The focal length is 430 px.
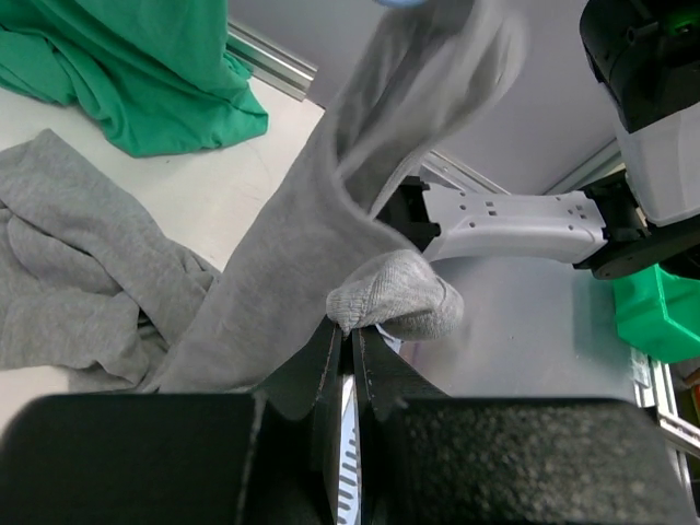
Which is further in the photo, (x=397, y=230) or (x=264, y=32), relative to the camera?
(x=264, y=32)

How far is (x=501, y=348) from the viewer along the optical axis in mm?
545

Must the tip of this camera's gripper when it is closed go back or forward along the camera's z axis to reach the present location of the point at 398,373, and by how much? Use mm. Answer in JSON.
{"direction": "back", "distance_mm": 60}

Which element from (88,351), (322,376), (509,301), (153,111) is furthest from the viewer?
(509,301)

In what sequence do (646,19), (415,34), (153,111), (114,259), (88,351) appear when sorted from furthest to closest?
(153,111), (114,259), (88,351), (646,19), (415,34)

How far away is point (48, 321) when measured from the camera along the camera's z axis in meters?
0.322

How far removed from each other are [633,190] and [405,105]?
1.136 feet

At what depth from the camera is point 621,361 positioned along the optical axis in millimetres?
643

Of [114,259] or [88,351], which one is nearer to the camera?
[88,351]

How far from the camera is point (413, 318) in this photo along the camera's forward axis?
13.0 cm

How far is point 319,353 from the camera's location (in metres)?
0.101

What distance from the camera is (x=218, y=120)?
480mm

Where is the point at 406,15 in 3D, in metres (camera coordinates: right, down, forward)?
(0.020, -0.094, 0.158)

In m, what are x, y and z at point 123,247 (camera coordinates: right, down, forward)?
(-0.189, -0.018, 0.352)

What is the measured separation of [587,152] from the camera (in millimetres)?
624

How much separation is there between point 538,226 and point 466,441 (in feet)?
1.339

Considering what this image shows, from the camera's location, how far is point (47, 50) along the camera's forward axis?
16.00 inches

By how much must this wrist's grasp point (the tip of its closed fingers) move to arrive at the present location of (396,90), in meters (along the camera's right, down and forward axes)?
(0.019, -0.086, 0.016)

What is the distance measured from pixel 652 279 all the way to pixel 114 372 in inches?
27.92

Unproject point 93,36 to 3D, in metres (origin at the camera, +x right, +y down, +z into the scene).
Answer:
(-0.245, -0.219, 0.400)

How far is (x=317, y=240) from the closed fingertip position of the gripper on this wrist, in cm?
4.5

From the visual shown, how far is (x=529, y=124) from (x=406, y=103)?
528 millimetres

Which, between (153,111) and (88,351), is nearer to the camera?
(88,351)

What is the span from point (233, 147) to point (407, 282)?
443 millimetres

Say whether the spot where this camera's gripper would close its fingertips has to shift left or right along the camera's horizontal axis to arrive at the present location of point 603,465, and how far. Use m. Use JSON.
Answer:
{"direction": "right", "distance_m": 0.020}

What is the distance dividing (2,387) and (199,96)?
32.7 cm

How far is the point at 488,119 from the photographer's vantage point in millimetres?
623
